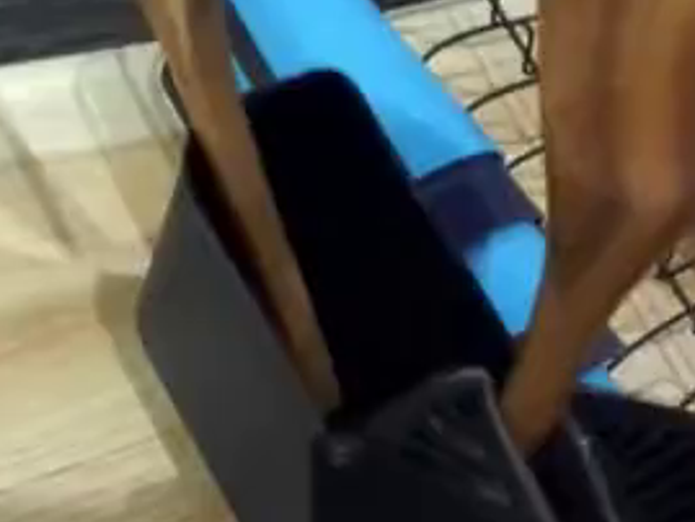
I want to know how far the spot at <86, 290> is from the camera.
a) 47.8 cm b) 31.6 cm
b)
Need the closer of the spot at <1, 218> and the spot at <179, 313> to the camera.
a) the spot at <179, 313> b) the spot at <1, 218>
a)
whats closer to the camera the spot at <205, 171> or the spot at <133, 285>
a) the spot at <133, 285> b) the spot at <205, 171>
b)
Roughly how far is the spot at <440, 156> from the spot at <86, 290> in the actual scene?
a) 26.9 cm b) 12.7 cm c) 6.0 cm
b)
